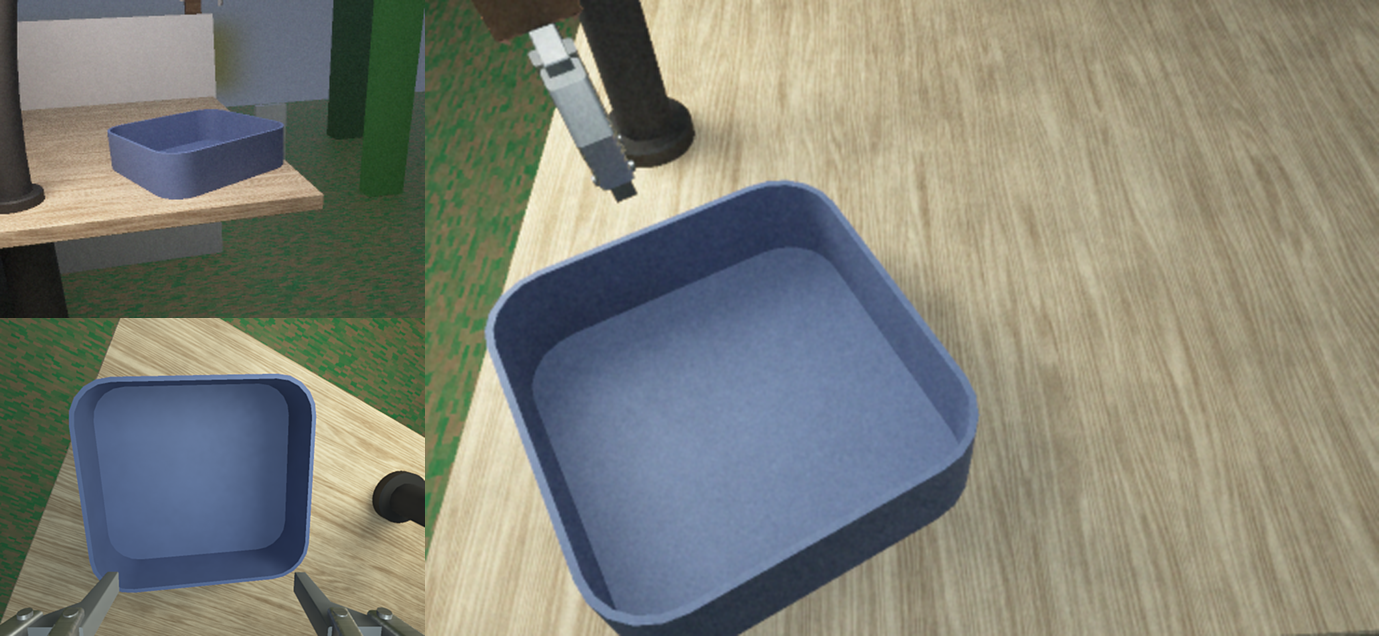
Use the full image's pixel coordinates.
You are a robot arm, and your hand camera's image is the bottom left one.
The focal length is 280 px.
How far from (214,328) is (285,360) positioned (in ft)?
0.368

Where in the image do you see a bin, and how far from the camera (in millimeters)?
[194,477], 441 millimeters

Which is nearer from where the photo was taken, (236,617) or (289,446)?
(289,446)

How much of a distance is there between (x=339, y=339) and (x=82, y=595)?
127.0 cm

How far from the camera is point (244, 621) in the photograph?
52.0 centimetres

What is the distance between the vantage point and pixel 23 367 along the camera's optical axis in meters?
1.056

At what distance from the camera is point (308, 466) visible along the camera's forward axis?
378 mm

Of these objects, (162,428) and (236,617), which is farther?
(236,617)

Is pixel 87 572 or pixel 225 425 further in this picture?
pixel 87 572

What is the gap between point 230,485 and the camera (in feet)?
1.481

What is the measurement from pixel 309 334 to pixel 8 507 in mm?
1425

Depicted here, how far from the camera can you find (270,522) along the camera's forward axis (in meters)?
0.475

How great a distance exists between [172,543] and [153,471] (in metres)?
0.123

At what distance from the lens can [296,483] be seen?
0.423 meters

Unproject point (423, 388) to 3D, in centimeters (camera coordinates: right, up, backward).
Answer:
(93.7, 39.4, -125.7)

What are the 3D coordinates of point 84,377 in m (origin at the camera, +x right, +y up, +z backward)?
(-0.491, 0.384, -1.087)

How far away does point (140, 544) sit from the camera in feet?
1.502

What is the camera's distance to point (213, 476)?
1.459ft
